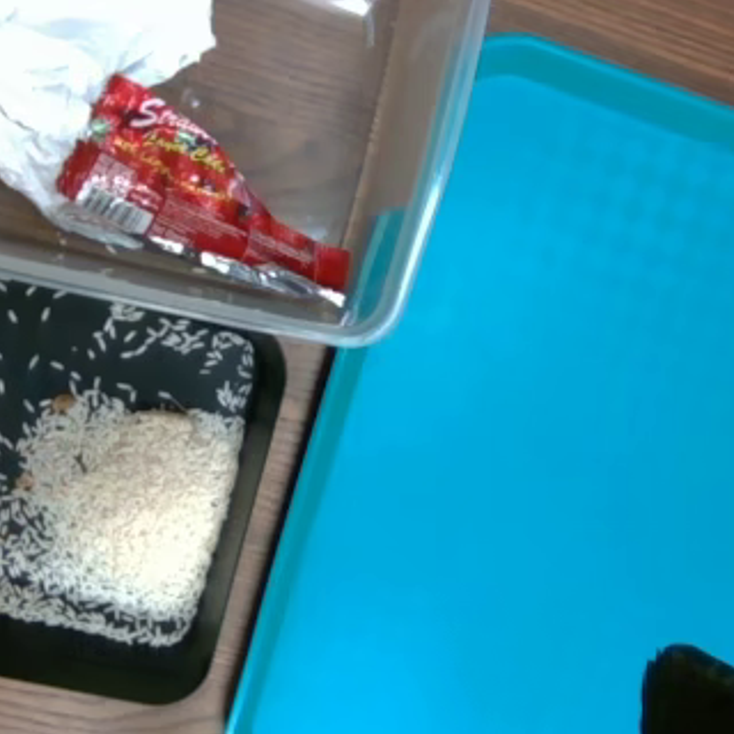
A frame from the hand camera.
1. Would the tool's pointing direction hit within 50 millimeters of the red wrapper? Write 1 for yes and 0 for no.
0
2. Still short of the red wrapper after the jaws advance 520 millimeters straight ahead? Write 1 for yes and 0 for no.
0
